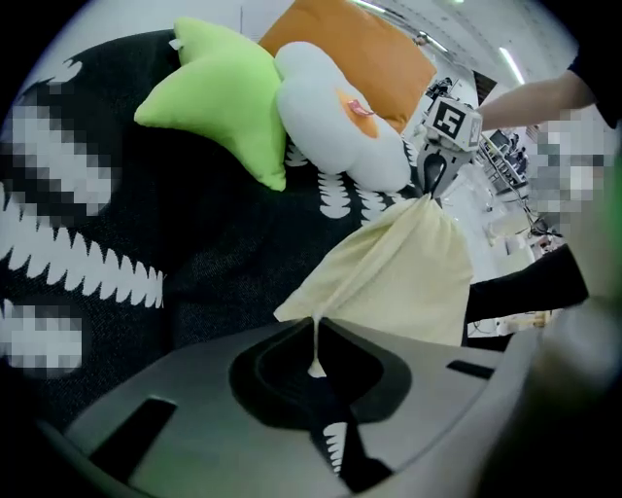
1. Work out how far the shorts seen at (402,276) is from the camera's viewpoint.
6.5 in
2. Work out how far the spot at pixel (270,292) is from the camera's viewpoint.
6.2 in
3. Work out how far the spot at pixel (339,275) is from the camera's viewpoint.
6.3 in
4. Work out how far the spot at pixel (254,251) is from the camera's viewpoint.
6.8 in
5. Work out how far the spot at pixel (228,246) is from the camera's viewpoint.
6.7 in
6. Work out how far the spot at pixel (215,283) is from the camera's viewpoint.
6.0 in
